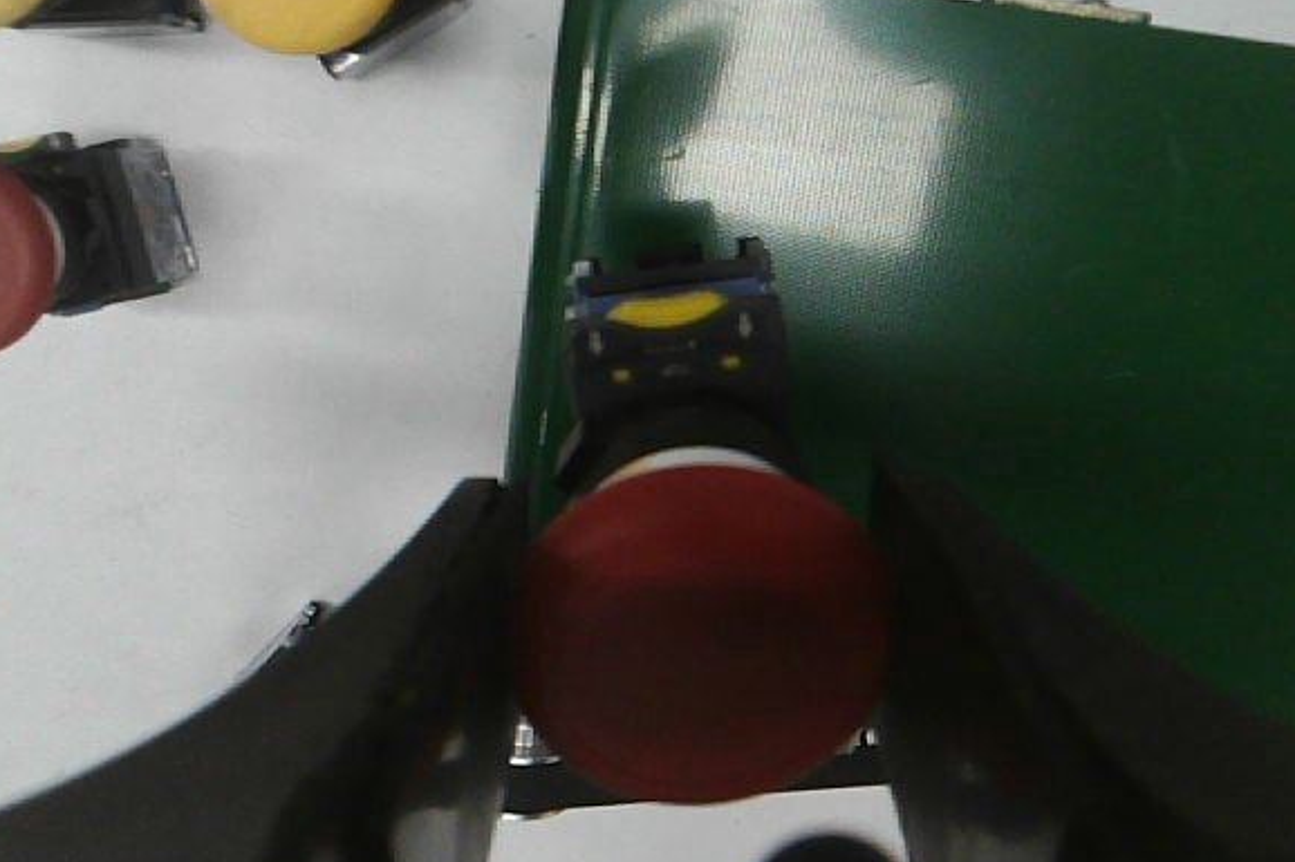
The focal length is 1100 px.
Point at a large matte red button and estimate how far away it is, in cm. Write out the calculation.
Location: (704, 630)
Endpoints: (518, 633), (888, 633)
Apparent span = 888 − 518 = 370 px
True span ≈ 3.7 cm
Distance from the camera = focal length × true span ÷ apparent span = 1100 × 3.7 ÷ 370 = 11.0 cm
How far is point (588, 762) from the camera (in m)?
0.108
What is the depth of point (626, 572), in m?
0.105
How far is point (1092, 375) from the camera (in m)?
0.221
